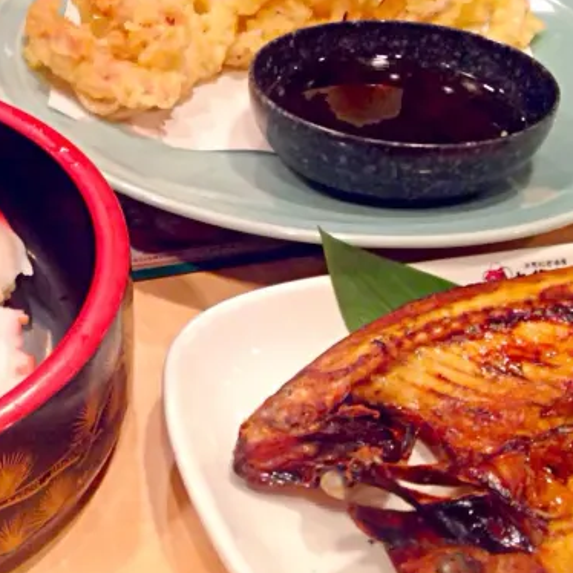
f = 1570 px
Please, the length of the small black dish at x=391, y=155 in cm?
10.3 centimetres
